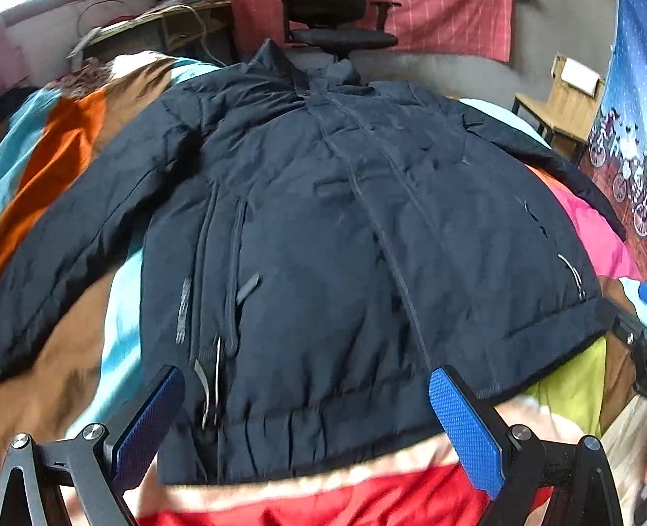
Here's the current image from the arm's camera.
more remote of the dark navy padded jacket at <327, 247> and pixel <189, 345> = dark navy padded jacket at <327, 247>
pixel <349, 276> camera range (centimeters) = 25.1
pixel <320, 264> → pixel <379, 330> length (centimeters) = 7.5
